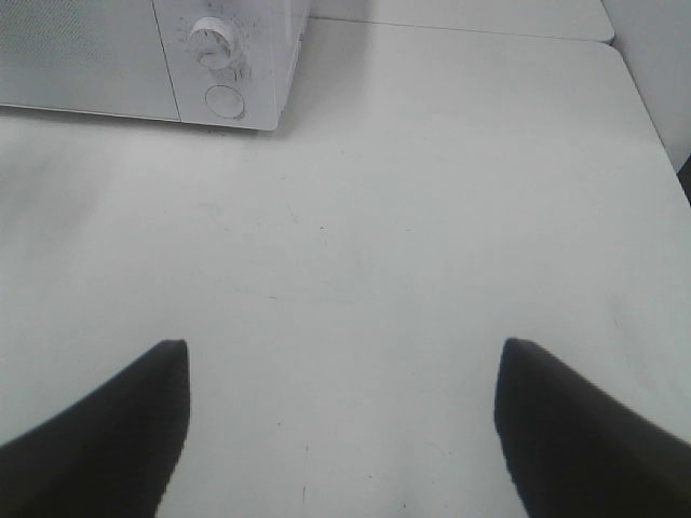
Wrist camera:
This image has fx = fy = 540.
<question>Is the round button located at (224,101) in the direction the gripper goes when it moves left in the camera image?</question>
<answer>yes</answer>
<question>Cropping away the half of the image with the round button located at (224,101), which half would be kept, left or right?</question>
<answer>right</answer>
